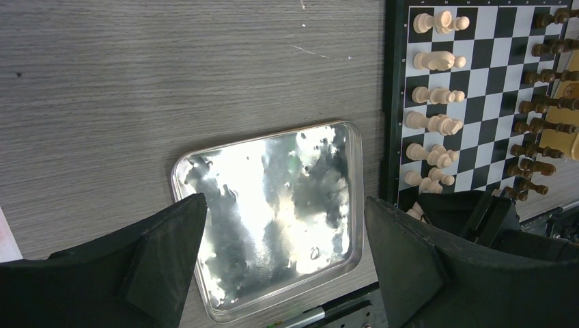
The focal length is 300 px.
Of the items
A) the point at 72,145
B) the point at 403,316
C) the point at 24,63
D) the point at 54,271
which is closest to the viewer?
the point at 54,271

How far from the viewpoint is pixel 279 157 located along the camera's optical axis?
28.1 cm

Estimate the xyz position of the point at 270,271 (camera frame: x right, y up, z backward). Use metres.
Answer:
(-0.020, -0.115, -0.316)

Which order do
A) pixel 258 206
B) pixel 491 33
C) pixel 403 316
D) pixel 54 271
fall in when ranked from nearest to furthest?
pixel 54 271, pixel 403 316, pixel 258 206, pixel 491 33

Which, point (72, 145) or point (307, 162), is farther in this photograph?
point (307, 162)

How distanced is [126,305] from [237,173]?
0.194 m

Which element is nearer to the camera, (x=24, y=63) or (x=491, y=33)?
(x=24, y=63)

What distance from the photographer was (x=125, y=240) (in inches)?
3.36

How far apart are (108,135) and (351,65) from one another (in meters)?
0.220

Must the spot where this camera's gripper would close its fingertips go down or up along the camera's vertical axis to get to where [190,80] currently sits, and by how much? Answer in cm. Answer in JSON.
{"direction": "up", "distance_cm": 8.4}

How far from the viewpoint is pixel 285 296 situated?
0.330 metres

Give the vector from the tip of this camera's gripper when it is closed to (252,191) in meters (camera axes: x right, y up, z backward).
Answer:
(-0.031, -0.007, -0.131)

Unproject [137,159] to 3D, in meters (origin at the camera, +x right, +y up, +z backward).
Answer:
(-0.121, 0.004, -0.233)

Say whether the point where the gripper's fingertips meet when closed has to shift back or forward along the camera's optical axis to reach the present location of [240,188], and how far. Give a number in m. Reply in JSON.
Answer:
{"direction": "forward", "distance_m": 0.125}

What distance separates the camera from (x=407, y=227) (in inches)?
3.88

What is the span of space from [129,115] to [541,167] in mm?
505

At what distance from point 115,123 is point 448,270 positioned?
23.2 centimetres

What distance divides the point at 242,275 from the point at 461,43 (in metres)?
0.337

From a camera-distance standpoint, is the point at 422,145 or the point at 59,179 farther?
the point at 422,145

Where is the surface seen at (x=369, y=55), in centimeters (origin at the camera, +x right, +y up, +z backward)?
(8.0, 10.8, -29.1)

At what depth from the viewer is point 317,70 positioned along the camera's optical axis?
27.3 cm

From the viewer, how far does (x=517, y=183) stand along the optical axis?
1.436 ft

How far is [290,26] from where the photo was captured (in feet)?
0.827

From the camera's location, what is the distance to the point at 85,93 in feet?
0.679

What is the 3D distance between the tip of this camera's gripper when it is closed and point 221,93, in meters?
0.134

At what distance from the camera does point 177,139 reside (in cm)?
24.1

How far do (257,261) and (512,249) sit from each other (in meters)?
0.226
